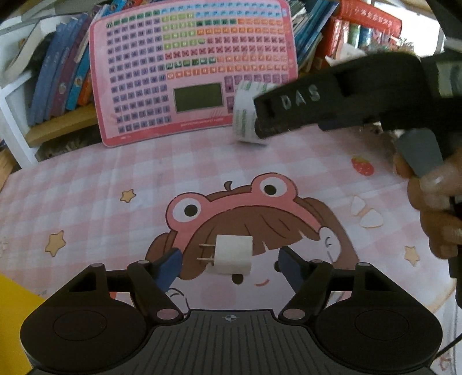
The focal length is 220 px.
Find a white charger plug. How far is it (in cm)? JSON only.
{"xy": [232, 253], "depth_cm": 15.7}
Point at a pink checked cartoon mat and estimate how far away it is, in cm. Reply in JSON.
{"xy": [86, 185], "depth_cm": 23.9}
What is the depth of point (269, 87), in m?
0.226
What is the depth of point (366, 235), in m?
0.188
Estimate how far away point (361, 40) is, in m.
0.345
